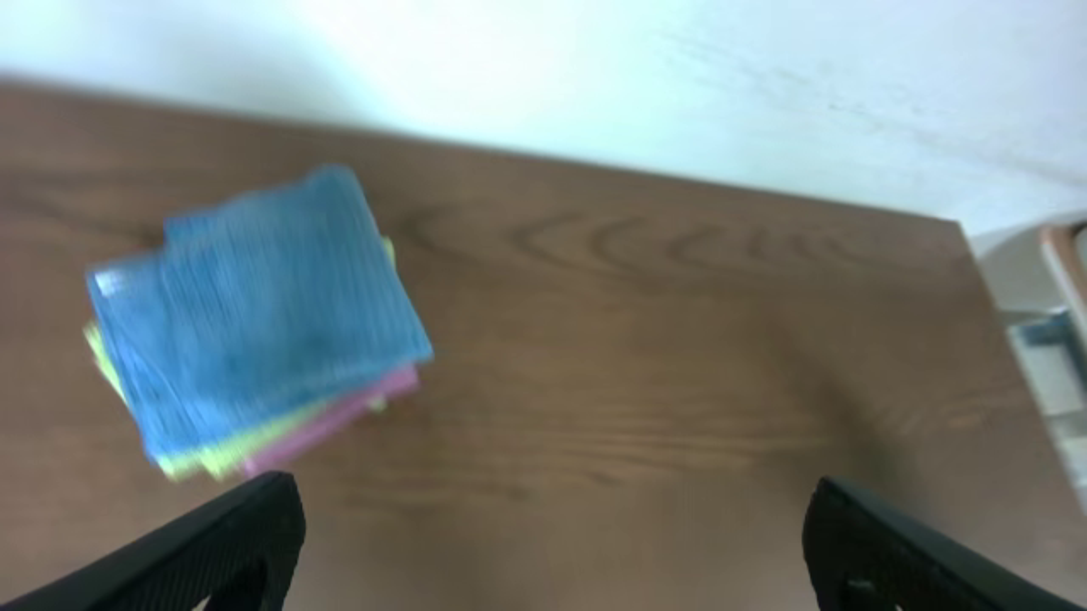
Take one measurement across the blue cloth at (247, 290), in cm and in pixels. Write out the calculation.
True span ≈ 12.5 cm
Opposite edges: (217, 210), (292, 410)
Span in pixels = sqrt((292 - 217)^2 + (410 - 210)^2) = 214 px
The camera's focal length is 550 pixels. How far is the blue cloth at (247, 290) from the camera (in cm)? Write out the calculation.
Distance from the camera = focal length * true span / span in pixels = 550 * 12.5 / 214 = 32.1 cm
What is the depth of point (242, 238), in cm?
31.5
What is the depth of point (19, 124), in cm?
40.9
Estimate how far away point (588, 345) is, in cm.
55.2
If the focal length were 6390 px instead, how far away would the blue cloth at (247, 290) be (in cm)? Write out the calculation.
Distance from the camera = focal length * true span / span in pixels = 6390 * 12.5 / 214 = 373.2 cm
